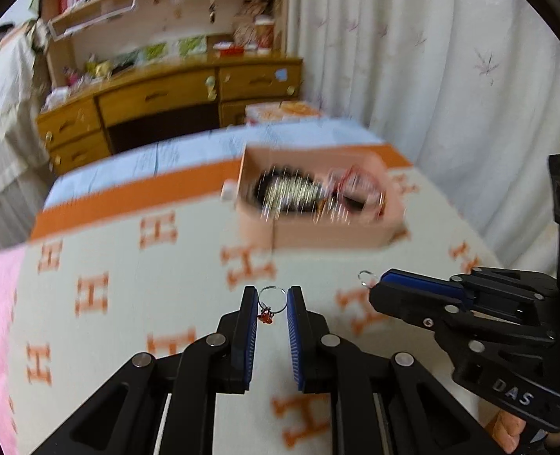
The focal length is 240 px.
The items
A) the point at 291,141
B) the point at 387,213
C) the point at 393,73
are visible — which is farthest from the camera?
the point at 393,73

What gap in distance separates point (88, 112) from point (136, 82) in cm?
23.8

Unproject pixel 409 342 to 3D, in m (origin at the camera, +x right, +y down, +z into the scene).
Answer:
(0.119, 0.103, 0.178)

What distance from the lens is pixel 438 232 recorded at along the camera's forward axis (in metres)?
0.273

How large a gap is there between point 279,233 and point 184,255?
0.324ft

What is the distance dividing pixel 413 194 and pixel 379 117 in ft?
1.101

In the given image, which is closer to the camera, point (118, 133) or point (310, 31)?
point (310, 31)

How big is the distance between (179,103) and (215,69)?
0.194 meters

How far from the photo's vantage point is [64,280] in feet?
0.622

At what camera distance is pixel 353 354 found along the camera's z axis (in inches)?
2.79

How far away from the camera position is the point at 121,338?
16.4 cm

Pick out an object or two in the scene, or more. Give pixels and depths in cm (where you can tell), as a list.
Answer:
- pink open box [320,199]: 26.7 cm
- blanket [132,282]: 20.3 cm
- thin silver ring [271,295]

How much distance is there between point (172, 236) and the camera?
0.806 ft

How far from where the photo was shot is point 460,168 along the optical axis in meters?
0.370

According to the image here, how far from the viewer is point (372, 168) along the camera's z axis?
300mm

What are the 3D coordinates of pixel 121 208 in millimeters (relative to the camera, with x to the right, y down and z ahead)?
(-213, -28, 272)

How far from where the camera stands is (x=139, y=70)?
2.537ft

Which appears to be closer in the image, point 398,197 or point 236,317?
point 236,317
